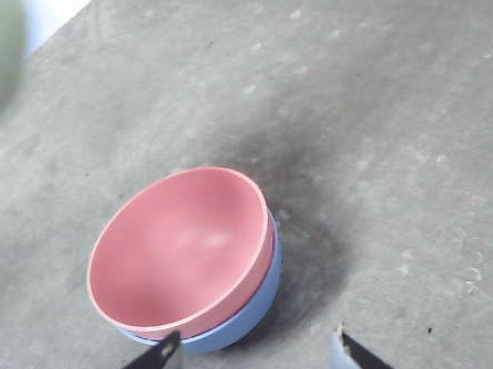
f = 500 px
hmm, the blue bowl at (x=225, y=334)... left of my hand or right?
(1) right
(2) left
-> 2
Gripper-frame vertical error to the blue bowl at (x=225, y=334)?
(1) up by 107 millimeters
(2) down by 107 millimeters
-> 2
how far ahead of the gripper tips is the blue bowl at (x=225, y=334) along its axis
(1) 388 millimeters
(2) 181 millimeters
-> 2
